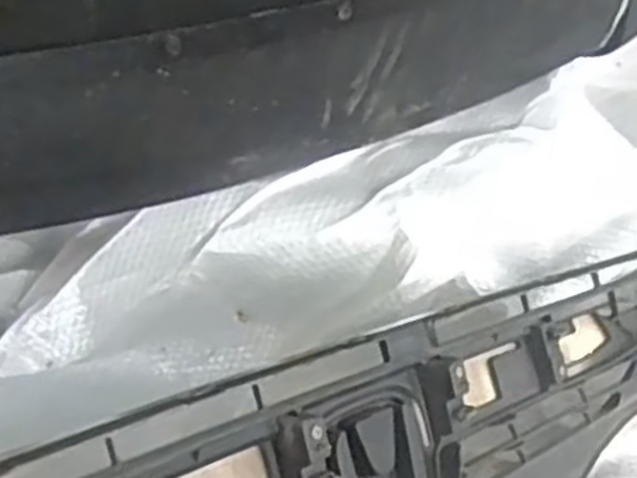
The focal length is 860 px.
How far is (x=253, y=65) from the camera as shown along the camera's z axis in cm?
83.1

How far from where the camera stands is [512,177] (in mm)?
976

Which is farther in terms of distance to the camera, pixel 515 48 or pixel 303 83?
pixel 515 48

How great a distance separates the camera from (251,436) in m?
0.589

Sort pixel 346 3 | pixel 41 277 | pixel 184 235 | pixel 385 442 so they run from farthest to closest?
1. pixel 41 277
2. pixel 184 235
3. pixel 346 3
4. pixel 385 442

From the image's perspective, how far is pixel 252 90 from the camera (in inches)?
33.39

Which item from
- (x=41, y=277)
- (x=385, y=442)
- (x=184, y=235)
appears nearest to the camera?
(x=385, y=442)

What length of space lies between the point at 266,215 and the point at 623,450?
1.508 feet

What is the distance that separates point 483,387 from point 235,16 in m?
0.414

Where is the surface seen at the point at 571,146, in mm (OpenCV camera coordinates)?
(305, -111, 1028)

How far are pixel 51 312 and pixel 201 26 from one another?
15.08 inches

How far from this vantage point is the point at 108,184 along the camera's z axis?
2.737 ft

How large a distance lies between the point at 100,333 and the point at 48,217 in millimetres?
196

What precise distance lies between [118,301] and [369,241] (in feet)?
0.933

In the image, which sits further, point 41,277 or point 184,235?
point 41,277

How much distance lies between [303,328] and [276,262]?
105 millimetres

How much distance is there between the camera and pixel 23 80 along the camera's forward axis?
0.726 metres

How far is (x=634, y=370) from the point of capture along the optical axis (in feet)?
2.882

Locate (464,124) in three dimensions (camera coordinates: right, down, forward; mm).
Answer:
(175, -137, 1025)

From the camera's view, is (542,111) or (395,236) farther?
(542,111)

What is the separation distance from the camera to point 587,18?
40.78 inches

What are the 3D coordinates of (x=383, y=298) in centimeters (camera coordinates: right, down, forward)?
(6.8, 6.3, 89.8)

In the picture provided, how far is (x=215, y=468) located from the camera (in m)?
0.570
